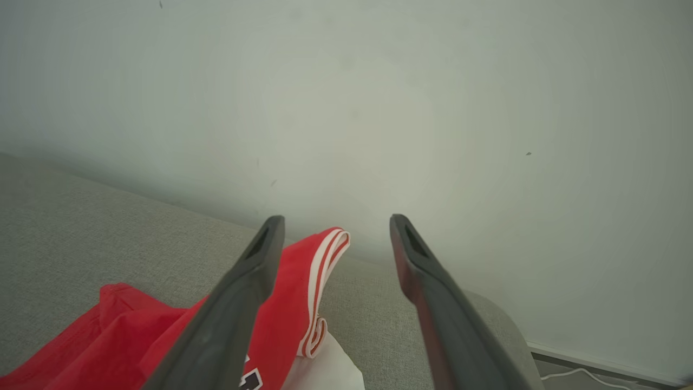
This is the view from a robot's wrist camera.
(1) For this image, is the camera closer to the point at (90, 70) or not, when compared with the point at (599, 43)? Reply YES or NO.
Solution: NO.
(2) For this image, is the camera closer to the point at (374, 44) or not, when compared with the point at (351, 115)? Reply YES or NO.
Solution: YES.
(3) For this image, is the camera closer to the point at (262, 280) or not, when compared with the point at (286, 156)? Reply YES or NO.
Solution: YES.
